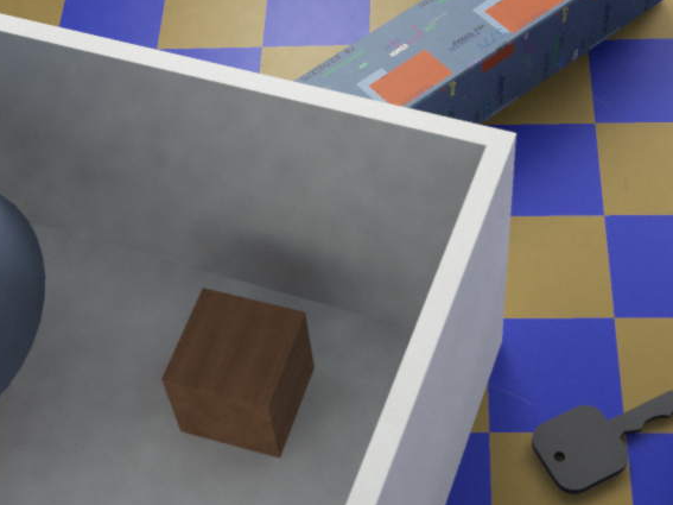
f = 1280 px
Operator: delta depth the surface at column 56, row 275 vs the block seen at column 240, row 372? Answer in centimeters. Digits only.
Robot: 7.6
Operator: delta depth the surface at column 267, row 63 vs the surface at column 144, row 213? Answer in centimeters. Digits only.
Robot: 8.5
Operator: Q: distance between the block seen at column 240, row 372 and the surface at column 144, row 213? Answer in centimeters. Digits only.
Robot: 8.7
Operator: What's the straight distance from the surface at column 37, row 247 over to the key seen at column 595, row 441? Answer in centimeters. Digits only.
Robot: 20.4
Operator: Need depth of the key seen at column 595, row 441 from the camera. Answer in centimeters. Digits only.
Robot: 45.3
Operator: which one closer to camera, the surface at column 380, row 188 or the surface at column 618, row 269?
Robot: surface at column 380, row 188
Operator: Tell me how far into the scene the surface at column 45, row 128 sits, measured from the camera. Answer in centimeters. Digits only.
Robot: 46.5
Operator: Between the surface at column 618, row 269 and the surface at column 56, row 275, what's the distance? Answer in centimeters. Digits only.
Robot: 22.2
